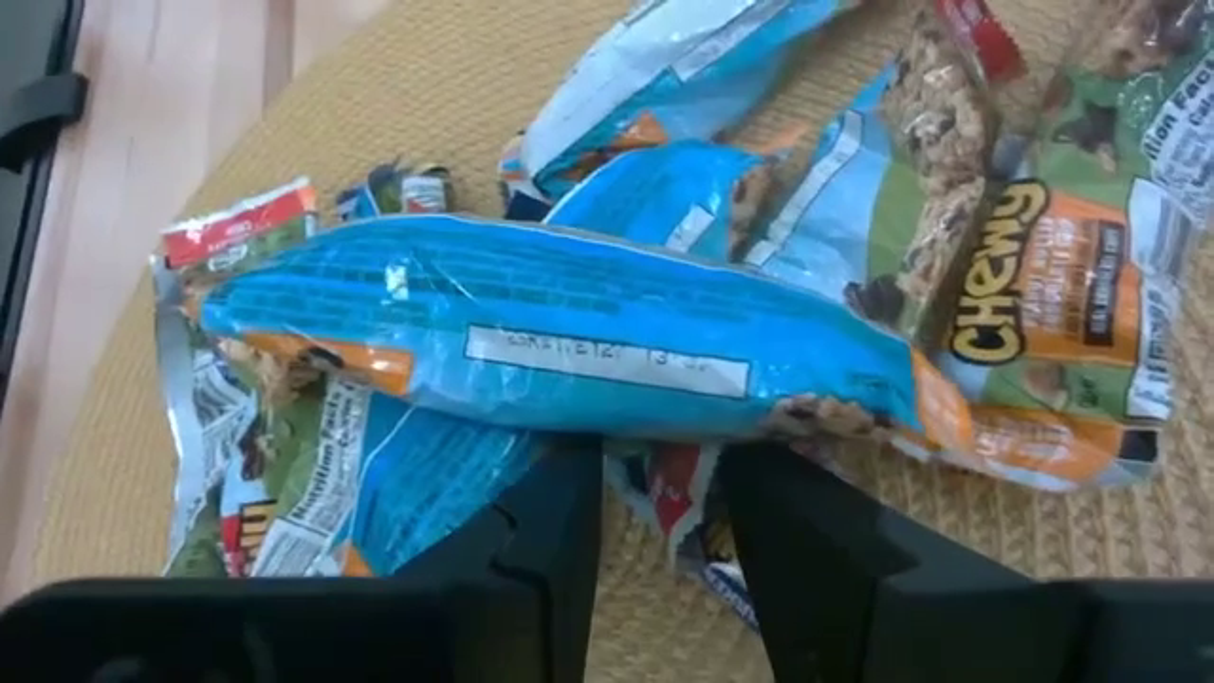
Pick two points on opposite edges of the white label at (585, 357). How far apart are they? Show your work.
Real span ≈ 4.3 cm
Edges: (467, 340), (746, 381)
Span in pixels = √((746 - 467)² + (381 - 340)²) = 282 px
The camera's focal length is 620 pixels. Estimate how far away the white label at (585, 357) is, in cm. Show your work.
Depth = focal length × real span / span in pixels = 620 × 4.3 / 282 = 9.5 cm
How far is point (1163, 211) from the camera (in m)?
0.105
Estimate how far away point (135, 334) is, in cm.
22.5
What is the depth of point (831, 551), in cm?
6.8
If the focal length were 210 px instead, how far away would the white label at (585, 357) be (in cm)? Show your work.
Depth = focal length × real span / span in pixels = 210 × 4.3 / 282 = 3.2 cm
